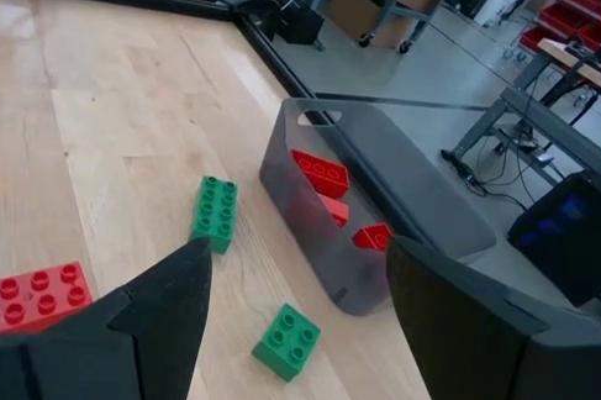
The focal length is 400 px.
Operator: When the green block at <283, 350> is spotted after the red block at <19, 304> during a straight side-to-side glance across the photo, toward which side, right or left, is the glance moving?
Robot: right
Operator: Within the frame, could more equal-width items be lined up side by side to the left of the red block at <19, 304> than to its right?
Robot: no
